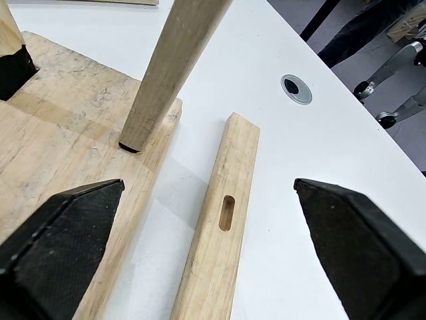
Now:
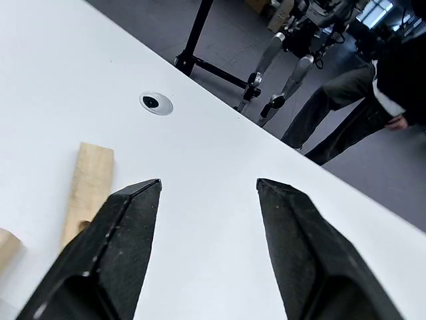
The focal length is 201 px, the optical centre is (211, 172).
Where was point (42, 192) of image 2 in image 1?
[189, 151]
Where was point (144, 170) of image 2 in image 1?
[278, 160]
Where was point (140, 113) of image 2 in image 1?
[279, 95]
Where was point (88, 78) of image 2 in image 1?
[238, 45]
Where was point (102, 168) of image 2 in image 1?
[249, 145]
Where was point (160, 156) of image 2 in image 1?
[293, 149]
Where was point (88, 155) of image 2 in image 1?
[238, 127]
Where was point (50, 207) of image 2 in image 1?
[194, 169]
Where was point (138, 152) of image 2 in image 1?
[274, 138]
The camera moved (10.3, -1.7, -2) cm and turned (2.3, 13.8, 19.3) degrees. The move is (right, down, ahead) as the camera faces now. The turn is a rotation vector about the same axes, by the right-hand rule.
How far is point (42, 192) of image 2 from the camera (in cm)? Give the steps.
Same point in image 1: (189, 151)
Lens distortion: small
Corrected for the turn = (189, 151) rotated by (-2.3, -13.8, -19.3) degrees = (134, 175)
Disparity in x = 134 - 42 = 92 px
Pixels from centre = 134 - 211 = -77 px
Depth = (focal length * move right - pixels from centre * move ahead) / disparity = (201 * 10.3 - (-77) * (-2)) / 92 = (2070.3 - 154) / 92 = 1916.3 / 92 = 20.8 cm
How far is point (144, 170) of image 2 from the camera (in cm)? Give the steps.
Same point in image 1: (278, 160)
Lens distortion: small
Corrected for the turn = (278, 160) rotated by (-2.3, -13.8, -19.3) degrees = (222, 156)
Disparity in x = 222 - 144 = 78 px
Pixels from centre = 222 - 211 = 11 px
Depth = (focal length * move right - pixels from centre * move ahead) / disparity = (201 * 10.3 - 11 * (-2)) / 78 = (2070.3 - (-22)) / 78 = 2092.3 / 78 = 26.8 cm
